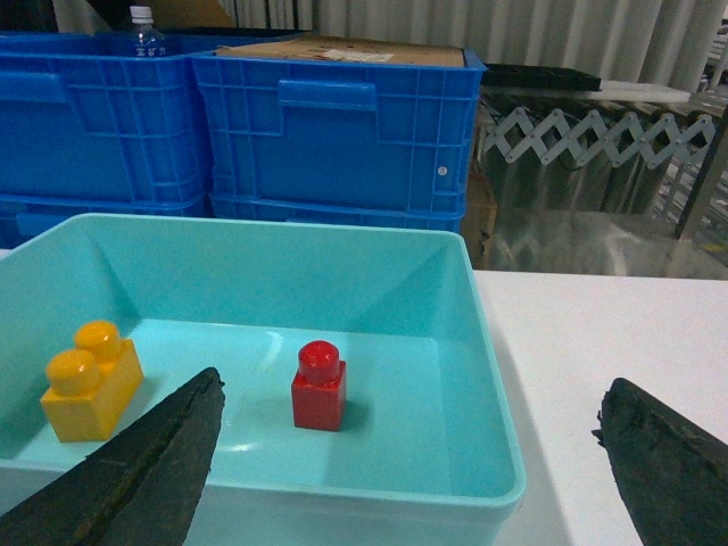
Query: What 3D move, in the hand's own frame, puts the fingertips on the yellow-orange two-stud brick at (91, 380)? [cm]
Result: Left: 18.2 centimetres, down: 11.8 centimetres and forward: 13.0 centimetres
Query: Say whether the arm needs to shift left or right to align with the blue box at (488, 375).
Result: Right
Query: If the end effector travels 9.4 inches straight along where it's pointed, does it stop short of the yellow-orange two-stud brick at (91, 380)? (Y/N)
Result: N
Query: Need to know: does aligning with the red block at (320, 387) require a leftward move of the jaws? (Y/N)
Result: Y
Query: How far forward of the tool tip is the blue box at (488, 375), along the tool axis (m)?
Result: ~0.093 metres
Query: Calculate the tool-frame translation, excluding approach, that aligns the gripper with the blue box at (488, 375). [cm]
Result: Right: 4.6 centimetres and down: 7.9 centimetres
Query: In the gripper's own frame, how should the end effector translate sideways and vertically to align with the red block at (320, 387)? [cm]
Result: Left: 4.4 centimetres and down: 13.0 centimetres
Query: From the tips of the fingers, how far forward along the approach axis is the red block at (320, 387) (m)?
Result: ~0.139 metres
